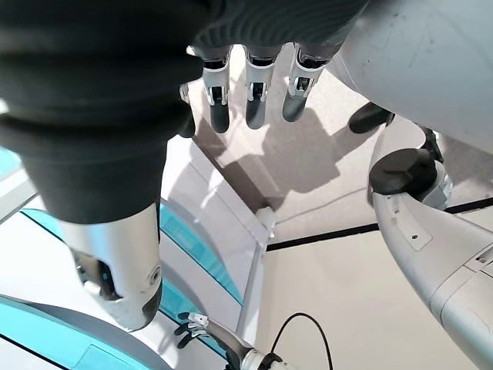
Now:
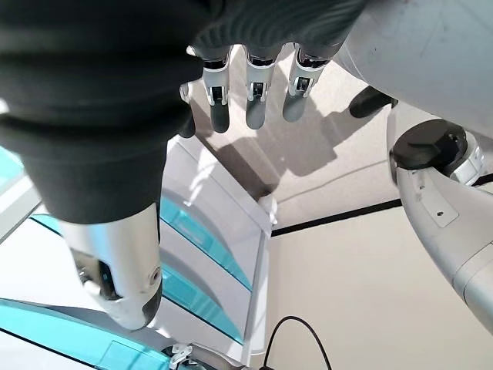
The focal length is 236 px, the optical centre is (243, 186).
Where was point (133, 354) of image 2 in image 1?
[110, 361]
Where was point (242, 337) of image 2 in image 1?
hidden
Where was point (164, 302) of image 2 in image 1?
hidden
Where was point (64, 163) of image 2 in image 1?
on the gripper
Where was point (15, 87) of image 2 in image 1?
on the gripper
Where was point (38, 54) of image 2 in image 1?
on the gripper
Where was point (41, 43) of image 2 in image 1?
on the gripper
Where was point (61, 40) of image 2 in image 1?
on the gripper
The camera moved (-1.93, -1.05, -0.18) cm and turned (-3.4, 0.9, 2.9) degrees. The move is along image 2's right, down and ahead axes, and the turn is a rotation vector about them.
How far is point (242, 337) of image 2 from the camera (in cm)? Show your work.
Match in image 1: hidden, so can't triangulate
Estimated depth ≈ 55.1 cm
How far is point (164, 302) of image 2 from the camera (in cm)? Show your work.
Match in image 1: hidden, so can't triangulate
Estimated depth ≈ 43.0 cm
